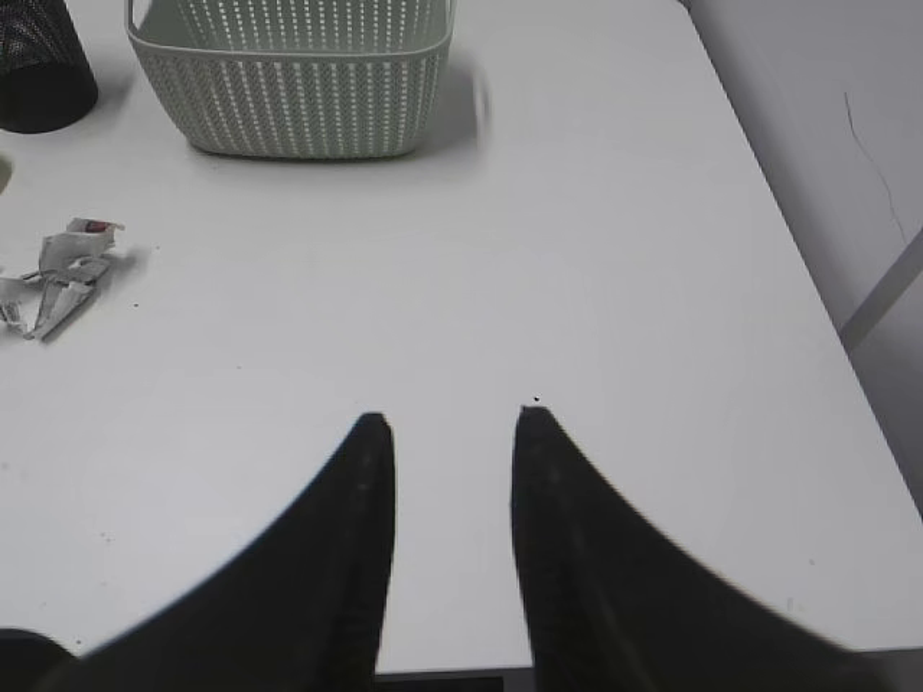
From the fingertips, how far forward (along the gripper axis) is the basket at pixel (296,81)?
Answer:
36.3 cm
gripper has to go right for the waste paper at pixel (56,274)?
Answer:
no
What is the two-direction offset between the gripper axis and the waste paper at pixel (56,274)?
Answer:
22.3 cm left and 7.2 cm down
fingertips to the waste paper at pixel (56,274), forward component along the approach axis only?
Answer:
28.7 cm
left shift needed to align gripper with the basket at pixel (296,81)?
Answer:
yes
